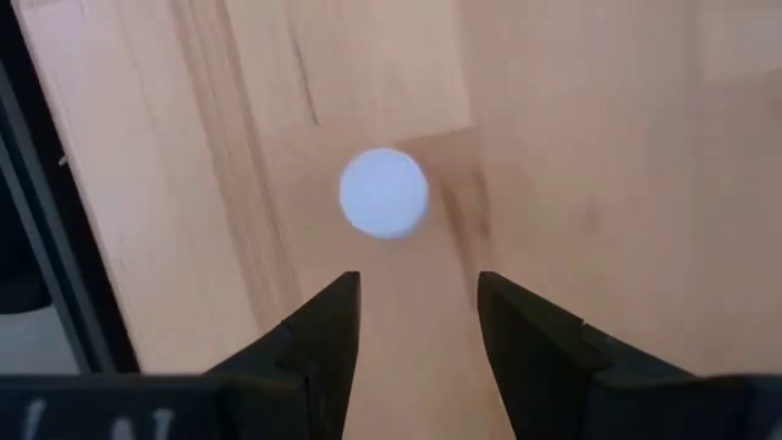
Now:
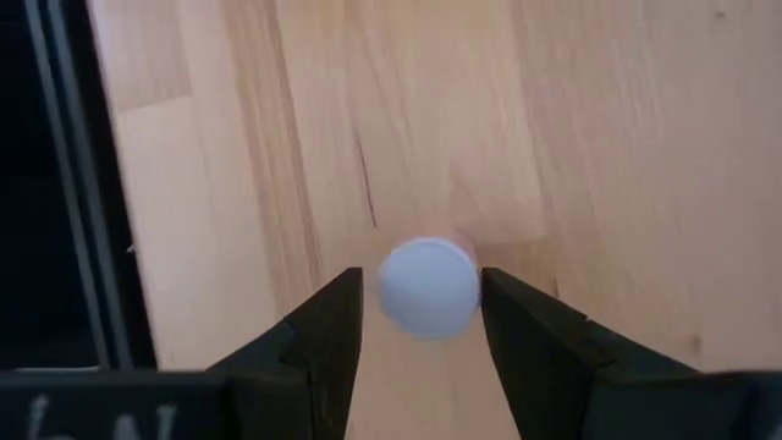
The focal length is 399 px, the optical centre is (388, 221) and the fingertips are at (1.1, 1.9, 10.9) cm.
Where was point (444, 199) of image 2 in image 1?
[380, 95]
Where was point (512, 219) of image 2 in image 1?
[441, 112]
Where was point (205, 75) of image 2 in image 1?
out of view
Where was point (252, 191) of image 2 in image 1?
[191, 95]
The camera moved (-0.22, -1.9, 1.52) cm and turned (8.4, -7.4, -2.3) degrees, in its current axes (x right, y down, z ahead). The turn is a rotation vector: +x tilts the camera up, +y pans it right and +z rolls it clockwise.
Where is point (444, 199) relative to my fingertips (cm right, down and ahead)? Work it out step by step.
In image 1: (380, 95)
Lens distortion: small
Corrected for the turn = (380, 95) rotated by (-8.4, 7.4, 2.3) degrees = (435, 157)
Disparity in y = 157 - 199 = -42 px
Pixels from centre = 157 - 221 = -64 px
Depth = (focal length · move down - pixels from centre · move ahead) / disparity = (399 · (-1.9) - (-64) · 1.52) / (-42) = (-758.1 - (-97.28)) / (-42) = -660.82 / (-42) = 15.7 cm
Right of the camera = (x - centre x) · depth / focal length = (444 - 388) · 15.7 / 399 = 2.2 cm
Down from the camera = (y - centre y) · depth / focal length = (199 - 221) · 15.7 / 399 = -0.9 cm
From the fingertips = (right, down, depth) - fingertips = (2.2, -0.9, 15.7) - (1.1, 1.9, 10.9) = (1.1, -2.8, 4.8) cm
Would the fingertips close on that exact spot? no
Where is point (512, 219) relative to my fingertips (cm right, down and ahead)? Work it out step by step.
In image 1: (441, 112)
Lens distortion: small
Corrected for the turn = (441, 112) rotated by (-8.4, 7.4, 2.3) degrees = (496, 174)
Disparity in y = 174 - 219 = -45 px
Pixels from centre = 174 - 221 = -47 px
Depth = (focal length · move down - pixels from centre · move ahead) / disparity = (399 · (-1.9) - (-47) · 1.52) / (-45) = (-758.1 - (-71.44)) / (-45) = -686.66 / (-45) = 15.3 cm
Right of the camera = (x - centre x) · depth / focal length = (512 - 388) · 15.3 / 399 = 4.8 cm
Down from the camera = (y - centre y) · depth / focal length = (219 - 221) · 15.3 / 399 = -0.1 cm
From the fingertips = (right, down, depth) - fingertips = (4.8, -0.1, 15.3) - (1.1, 1.9, 10.9) = (3.7, -2.0, 4.4) cm
Would the fingertips close on that exact spot? no
